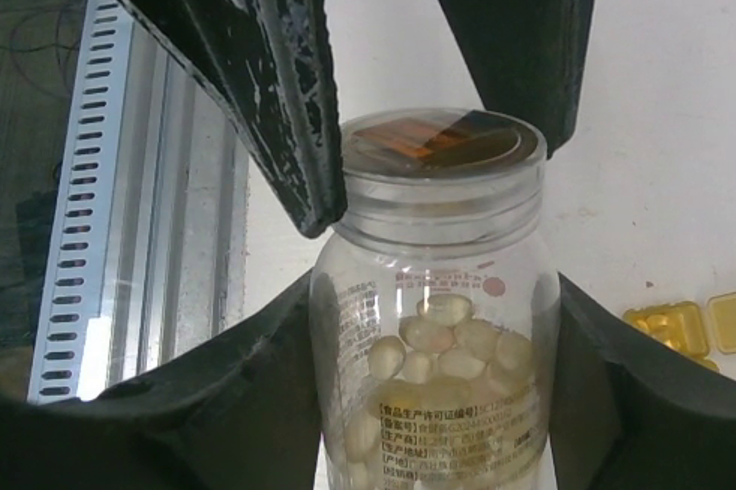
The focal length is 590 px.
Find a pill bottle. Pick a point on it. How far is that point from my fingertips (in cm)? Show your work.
Where the fingertips would meet: at (437, 281), depth ≈ 14.9 cm
Pill bottle: at (435, 291), depth ≈ 9.6 cm
Forward = object depth - fingertip depth = 9.6 - 14.9 = -5.3 cm
Right of the fingertips ≈ 0.0 cm
Down from the fingertips ≈ -0.5 cm
Total distance = √(forward² + right² + down²) = √((-5.3)² + 0.0² + (-0.5)²) = 5.3 cm
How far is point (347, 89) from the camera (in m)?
0.372
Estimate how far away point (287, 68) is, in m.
0.082
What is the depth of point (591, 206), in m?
0.337
